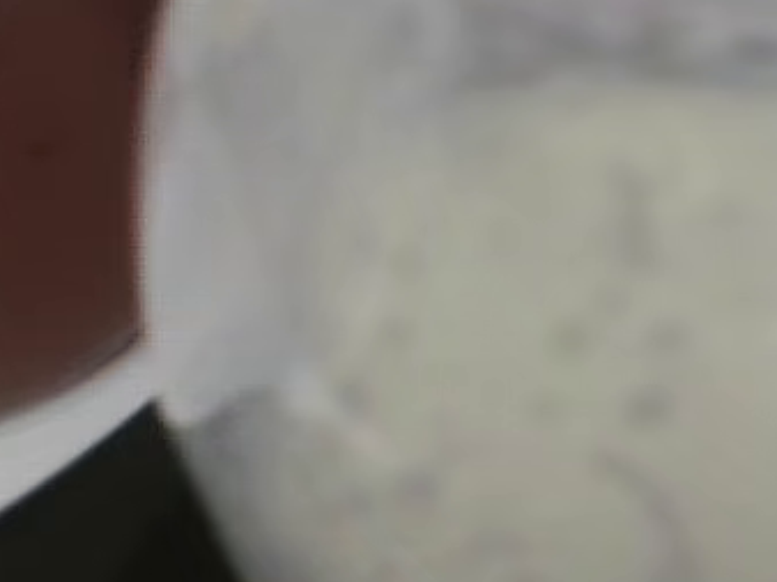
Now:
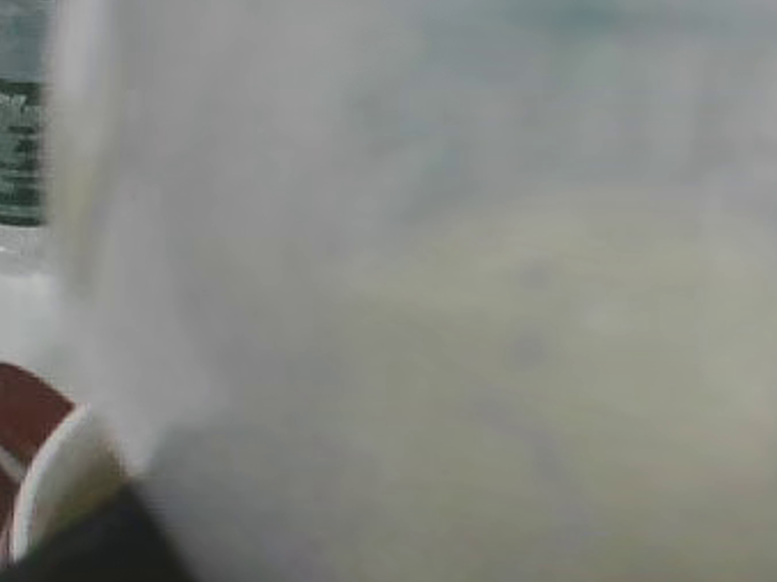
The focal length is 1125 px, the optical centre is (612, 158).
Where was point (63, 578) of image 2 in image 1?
on the gripper
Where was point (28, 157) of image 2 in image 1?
out of view
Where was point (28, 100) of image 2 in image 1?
out of view
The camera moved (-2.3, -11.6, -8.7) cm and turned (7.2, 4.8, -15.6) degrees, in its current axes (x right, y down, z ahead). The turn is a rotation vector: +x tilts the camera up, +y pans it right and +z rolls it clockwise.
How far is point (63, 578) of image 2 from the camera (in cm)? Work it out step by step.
Match in image 1: it moves with the camera, so can't triangulate
Depth ≈ 7.2 cm
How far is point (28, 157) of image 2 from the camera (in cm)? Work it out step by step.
Match in image 1: out of view, so can't triangulate
Depth ≈ 29.1 cm
